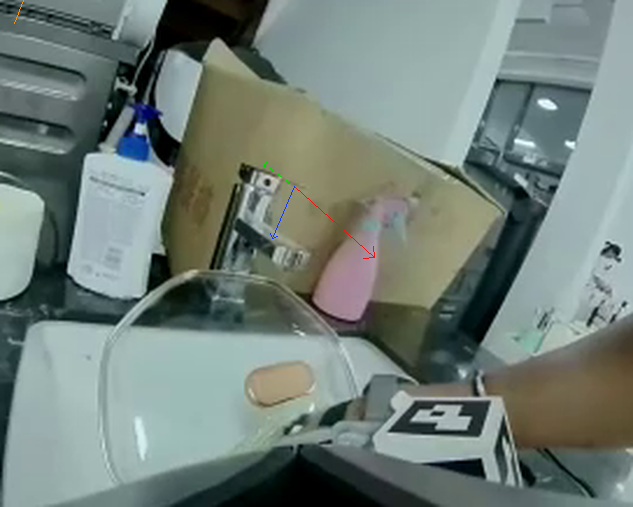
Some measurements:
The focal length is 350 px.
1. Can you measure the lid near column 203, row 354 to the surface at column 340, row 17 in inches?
I'd say 63.2 inches.
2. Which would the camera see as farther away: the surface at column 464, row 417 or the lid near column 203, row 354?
My answer is the lid near column 203, row 354.
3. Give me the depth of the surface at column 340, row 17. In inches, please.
56.3 inches.
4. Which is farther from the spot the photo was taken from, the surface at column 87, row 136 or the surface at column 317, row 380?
The farther one is the surface at column 87, row 136.
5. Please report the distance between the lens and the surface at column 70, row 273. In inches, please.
13.1 inches.
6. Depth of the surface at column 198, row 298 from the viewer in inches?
The surface at column 198, row 298 sits about 16.4 inches away.
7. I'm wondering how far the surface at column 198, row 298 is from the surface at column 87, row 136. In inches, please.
It's about 14.8 inches.
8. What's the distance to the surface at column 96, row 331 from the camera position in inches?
12.1 inches or so.
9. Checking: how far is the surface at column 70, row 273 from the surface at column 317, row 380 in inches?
~12.1 inches
